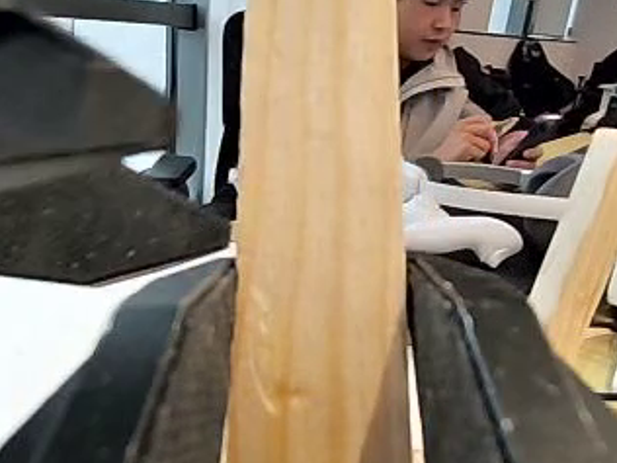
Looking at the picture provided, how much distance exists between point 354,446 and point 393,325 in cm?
1.9

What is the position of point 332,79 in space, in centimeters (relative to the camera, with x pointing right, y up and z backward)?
(0.4, 2.6, -10.3)

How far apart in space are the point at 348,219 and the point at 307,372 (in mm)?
25

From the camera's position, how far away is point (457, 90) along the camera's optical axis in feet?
3.75

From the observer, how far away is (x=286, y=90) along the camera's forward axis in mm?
103

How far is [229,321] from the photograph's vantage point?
92mm

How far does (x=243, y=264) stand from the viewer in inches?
3.83

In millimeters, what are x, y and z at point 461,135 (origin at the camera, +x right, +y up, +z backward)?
(298, 186, -1142)

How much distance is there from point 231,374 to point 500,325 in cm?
4.4

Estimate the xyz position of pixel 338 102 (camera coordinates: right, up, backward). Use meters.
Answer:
(0.005, 0.022, -0.102)

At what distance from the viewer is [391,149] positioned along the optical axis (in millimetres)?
99

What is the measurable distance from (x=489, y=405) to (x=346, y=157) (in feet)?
0.17

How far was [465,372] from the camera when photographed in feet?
0.22

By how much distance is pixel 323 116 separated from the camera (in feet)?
0.33

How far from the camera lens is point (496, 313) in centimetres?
7.3

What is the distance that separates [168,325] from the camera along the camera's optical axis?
7.1 cm

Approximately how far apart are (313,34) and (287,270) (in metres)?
0.04

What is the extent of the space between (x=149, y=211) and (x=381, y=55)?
0.183 feet
